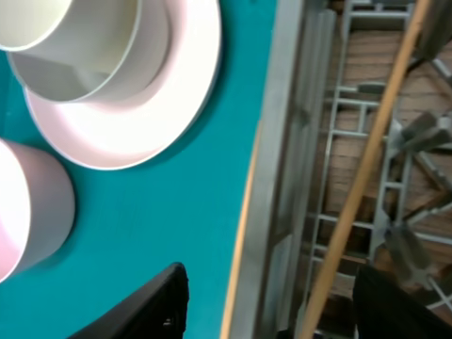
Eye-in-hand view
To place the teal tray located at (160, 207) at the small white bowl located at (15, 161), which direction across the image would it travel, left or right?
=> Left
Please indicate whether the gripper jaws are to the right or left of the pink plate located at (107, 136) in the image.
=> Right
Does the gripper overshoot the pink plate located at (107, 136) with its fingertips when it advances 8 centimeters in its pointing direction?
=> Nope
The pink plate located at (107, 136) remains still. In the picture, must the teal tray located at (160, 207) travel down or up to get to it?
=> Up
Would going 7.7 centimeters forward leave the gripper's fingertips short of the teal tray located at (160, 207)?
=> Yep
